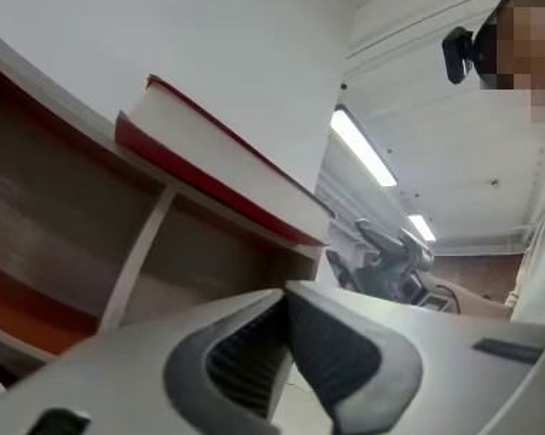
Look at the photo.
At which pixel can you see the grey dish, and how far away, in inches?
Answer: I don't see the grey dish anywhere in the frame.
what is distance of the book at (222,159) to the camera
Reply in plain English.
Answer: 7.4 inches from the camera.
